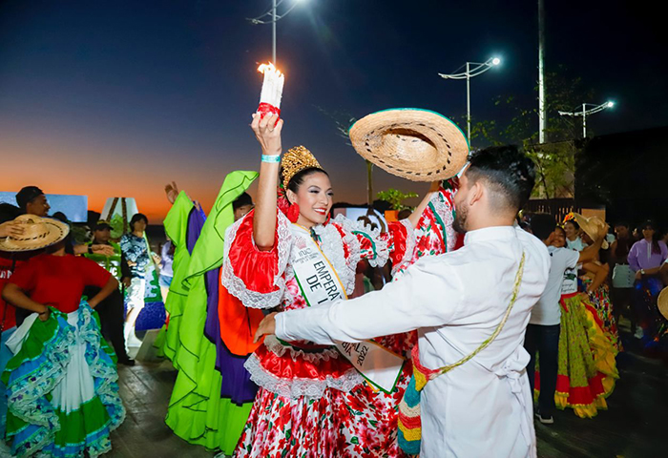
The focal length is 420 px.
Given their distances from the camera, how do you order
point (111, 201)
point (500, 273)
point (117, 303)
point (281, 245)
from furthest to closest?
point (111, 201)
point (117, 303)
point (281, 245)
point (500, 273)

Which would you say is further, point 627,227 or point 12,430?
point 627,227

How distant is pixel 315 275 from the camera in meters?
2.12

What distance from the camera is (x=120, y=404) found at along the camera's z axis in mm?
3432

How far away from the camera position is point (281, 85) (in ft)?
5.27

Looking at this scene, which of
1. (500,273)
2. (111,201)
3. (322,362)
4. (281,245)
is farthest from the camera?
(111,201)

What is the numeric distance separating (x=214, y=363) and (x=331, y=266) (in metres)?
1.94

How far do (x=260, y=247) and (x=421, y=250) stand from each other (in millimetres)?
1044

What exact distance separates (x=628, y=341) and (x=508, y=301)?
7.49 meters

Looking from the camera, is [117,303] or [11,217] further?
[117,303]

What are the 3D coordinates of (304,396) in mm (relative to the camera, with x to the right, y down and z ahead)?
(-140, 807, 2031)

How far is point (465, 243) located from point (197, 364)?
8.99ft

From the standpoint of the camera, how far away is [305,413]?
80.3 inches

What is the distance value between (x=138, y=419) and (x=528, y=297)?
3979mm

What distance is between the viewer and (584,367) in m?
4.45

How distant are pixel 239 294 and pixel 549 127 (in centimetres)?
1301

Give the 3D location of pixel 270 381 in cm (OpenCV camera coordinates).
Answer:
(-30, 73, 201)

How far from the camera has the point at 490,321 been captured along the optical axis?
1.39 meters

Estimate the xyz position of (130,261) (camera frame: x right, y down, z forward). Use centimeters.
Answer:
(-299, 48, 618)

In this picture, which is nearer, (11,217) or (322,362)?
(322,362)

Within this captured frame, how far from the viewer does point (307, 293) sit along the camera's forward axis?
210 cm

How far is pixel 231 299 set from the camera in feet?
8.89

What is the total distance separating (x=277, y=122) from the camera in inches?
62.2
